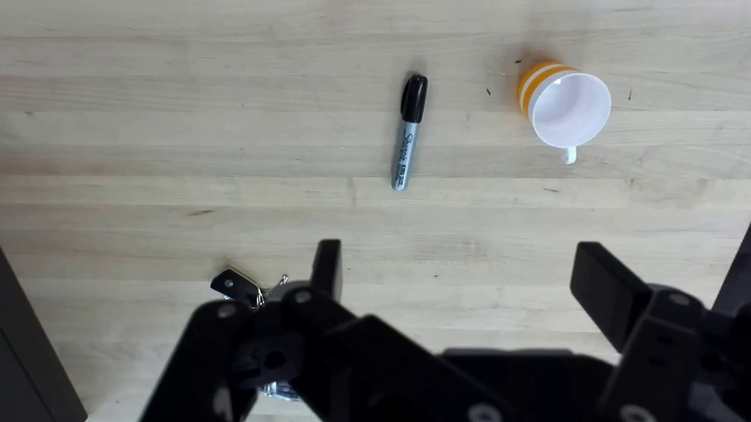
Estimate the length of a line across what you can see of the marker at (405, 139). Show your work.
Actual size ≈ 14.1 cm
Opposite edges: (397, 190), (417, 74)
Size in pixels = sqrt((417 - 397)^2 + (190 - 74)^2) = 118 px
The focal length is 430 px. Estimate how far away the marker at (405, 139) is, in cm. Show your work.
Distance from the camera = focal length * actual size / size in pixels = 430 * 14.1 / 118 = 51.4 cm
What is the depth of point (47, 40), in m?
0.479
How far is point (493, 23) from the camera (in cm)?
45.4
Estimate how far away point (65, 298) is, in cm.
66.2
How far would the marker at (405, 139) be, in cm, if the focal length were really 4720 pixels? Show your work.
Distance from the camera = focal length * actual size / size in pixels = 4720 * 14.1 / 118 = 564.0 cm
